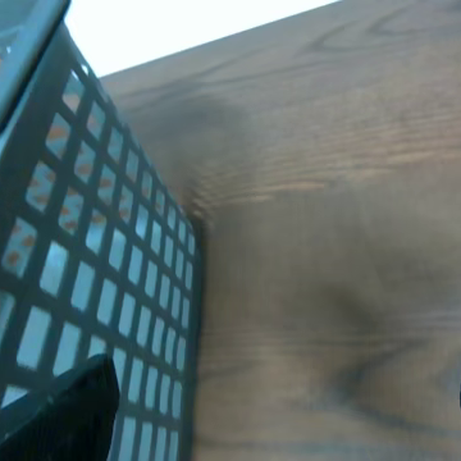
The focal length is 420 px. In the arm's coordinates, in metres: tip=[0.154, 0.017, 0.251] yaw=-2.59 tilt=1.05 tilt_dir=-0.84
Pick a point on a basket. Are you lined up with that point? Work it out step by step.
Basket: pixel (40, 268)
Spot straight below the gripper: below the picture
Gap right in the picture ≈ -0.138 m
Gap up in the picture ≈ 0.070 m
Picture right, in the arm's axes = (cos(yaw), sin(yaw)) = (cos(-2.59), sin(-2.59)) = (-0.852, -0.524)
Picture up, in the arm's axes = (-sin(yaw), cos(yaw)) = (0.524, -0.852)
Move = gap right · picture right + gap up · picture up = -0.138 · (-0.852, -0.524) + 0.070 · (0.524, -0.852) = (0.154, 0.013) m
Target = tip + move = (0.154, 0.017) + (0.154, 0.013) = (0.308, 0.030) m
Length of the move = √(0.154² + 0.013²) = 0.155 m
Lined up (within 0.02 m)? 0.155 ≥ 0.02, so no
